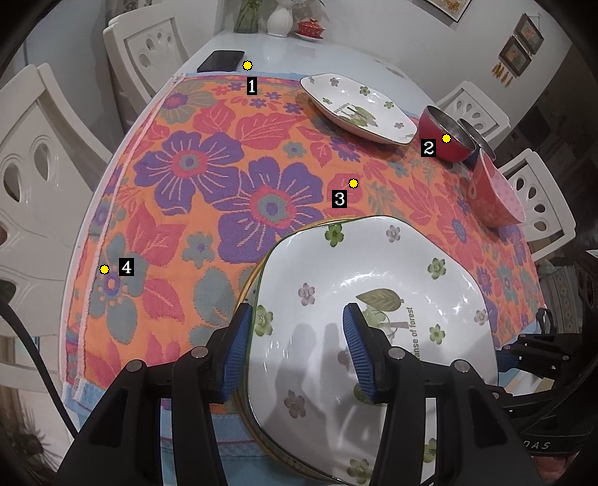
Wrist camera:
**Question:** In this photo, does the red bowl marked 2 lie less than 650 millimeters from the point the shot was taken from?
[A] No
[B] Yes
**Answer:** [B] Yes

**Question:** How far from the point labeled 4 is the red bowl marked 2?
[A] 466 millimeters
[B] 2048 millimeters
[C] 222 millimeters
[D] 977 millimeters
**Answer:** [A] 466 millimeters

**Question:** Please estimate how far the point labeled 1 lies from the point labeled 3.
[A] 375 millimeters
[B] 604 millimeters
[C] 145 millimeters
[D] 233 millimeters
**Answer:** [A] 375 millimeters

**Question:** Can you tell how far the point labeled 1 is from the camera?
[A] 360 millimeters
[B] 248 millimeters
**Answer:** [A] 360 millimeters

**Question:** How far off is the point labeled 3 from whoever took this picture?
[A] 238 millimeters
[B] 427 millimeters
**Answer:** [A] 238 millimeters

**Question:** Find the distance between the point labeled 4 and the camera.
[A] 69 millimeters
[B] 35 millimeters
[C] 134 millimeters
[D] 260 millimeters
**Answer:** [C] 134 millimeters

